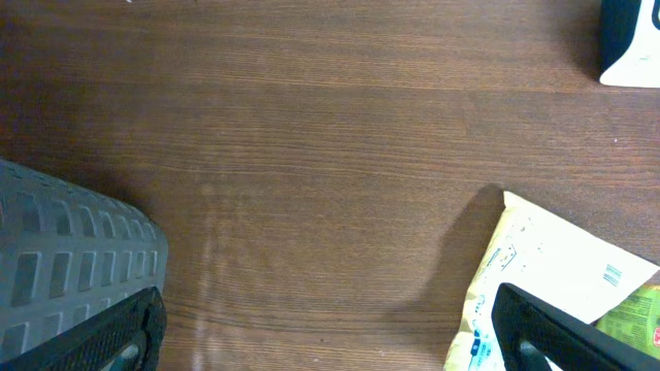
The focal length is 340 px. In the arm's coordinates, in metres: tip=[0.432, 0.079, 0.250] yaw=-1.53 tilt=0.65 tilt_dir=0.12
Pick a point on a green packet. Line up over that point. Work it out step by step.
Green packet: pixel (631, 323)
Going straight down, the gripper lands at: (342, 266)
Offset right in the picture ≈ 0.250 m
Offset up in the picture ≈ -0.042 m
Picture right, in the arm's axes = (cos(yaw), sin(yaw)) = (cos(-1.53), sin(-1.53)) = (0.041, -0.999)
Picture up, in the arm's axes = (-sin(yaw), cos(yaw)) = (0.999, 0.041)
Move = offset right × picture right + offset up × picture up = 0.250 × (0.041, -0.999) + (-0.042) × (0.999, 0.041) = (-0.032, -0.251) m
Goal = tip + move = (0.432, 0.079) + (-0.032, -0.251) = (0.400, -0.172) m
Distance to move = √((-0.032)² + (-0.251)²) = 0.253 m
Lined up before moving (within 0.02 m)? 0.253 ≥ 0.02, so no
